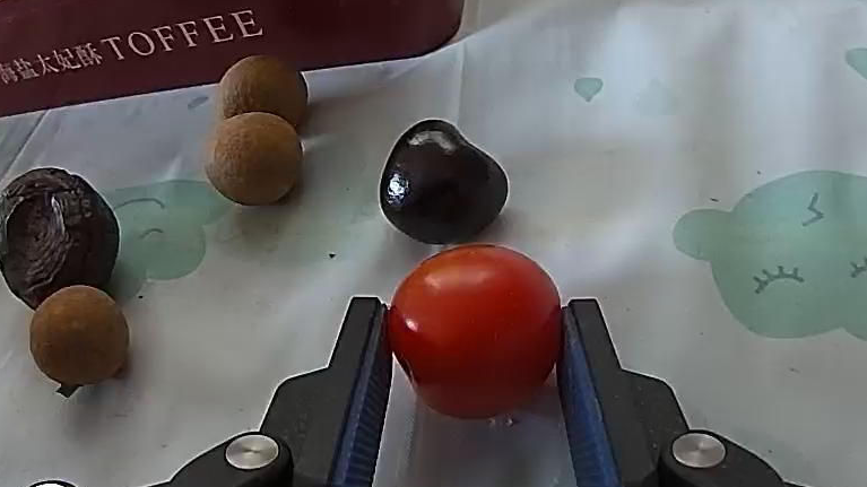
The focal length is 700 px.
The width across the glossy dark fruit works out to 2.7 centimeters.
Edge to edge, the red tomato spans 2.9 centimeters.
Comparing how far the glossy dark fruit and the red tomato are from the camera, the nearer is the red tomato.
